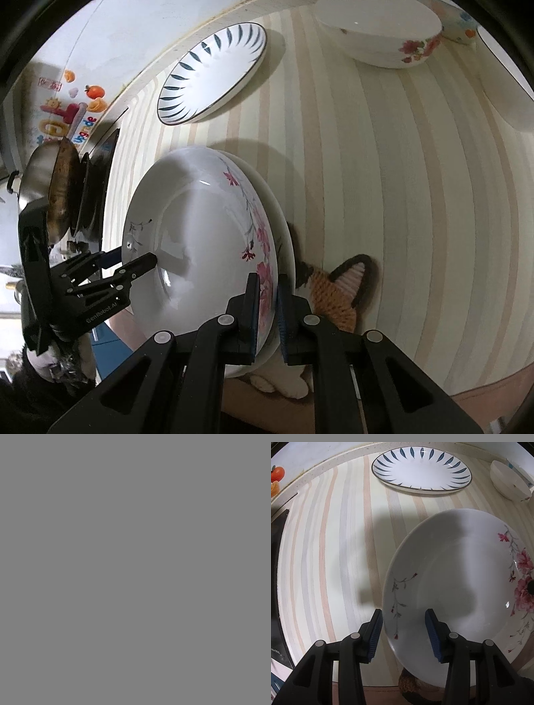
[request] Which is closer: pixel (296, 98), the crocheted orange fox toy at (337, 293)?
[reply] crocheted orange fox toy at (337, 293)
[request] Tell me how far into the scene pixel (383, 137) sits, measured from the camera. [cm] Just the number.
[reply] 11.9
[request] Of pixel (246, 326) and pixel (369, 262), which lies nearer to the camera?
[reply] pixel (246, 326)
